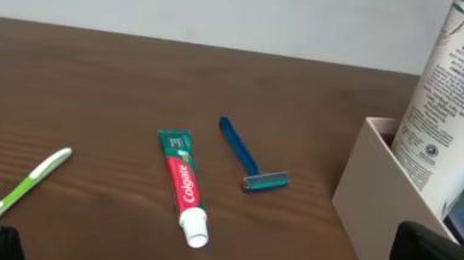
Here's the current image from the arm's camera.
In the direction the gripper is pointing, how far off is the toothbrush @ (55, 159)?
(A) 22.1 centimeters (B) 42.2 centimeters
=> A
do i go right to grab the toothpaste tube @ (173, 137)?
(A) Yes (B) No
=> B
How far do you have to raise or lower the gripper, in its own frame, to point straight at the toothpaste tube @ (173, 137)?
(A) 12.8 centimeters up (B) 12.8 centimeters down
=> B
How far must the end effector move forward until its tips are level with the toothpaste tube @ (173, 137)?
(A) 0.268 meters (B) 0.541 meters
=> A
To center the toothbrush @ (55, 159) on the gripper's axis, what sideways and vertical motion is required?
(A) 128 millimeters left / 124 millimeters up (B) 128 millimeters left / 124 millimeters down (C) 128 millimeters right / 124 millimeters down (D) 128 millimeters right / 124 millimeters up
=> B
